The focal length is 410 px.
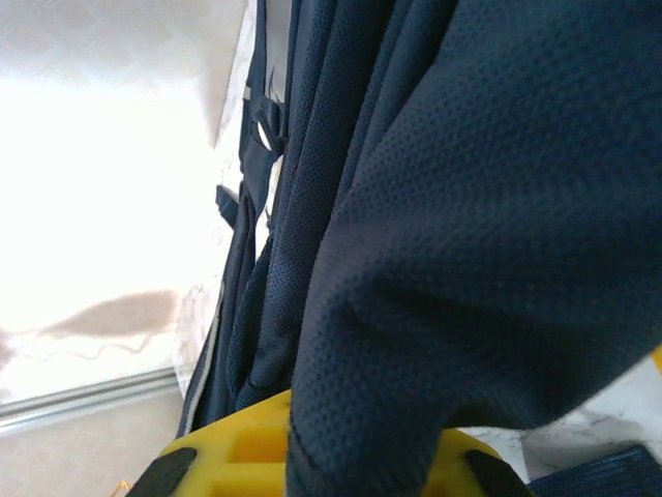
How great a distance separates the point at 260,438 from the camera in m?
0.071

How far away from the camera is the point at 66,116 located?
1.366 feet

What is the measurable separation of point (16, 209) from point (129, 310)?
256mm

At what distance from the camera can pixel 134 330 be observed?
70.8 centimetres

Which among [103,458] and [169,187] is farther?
[103,458]

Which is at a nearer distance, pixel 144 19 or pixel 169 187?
pixel 144 19

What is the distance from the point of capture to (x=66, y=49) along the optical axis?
0.377 meters

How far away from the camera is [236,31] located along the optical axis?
0.443 meters

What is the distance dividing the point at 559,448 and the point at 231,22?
1.542 feet

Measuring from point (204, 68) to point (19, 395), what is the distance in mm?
634

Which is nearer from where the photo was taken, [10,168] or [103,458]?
[10,168]

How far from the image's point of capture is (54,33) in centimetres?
36.5

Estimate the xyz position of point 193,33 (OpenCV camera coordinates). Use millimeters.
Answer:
(-144, -229, 423)

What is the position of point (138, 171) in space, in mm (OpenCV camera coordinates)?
(-238, -99, 500)

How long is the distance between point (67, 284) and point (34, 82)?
0.291 metres

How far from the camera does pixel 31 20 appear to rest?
1.151 ft

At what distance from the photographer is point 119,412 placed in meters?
0.770
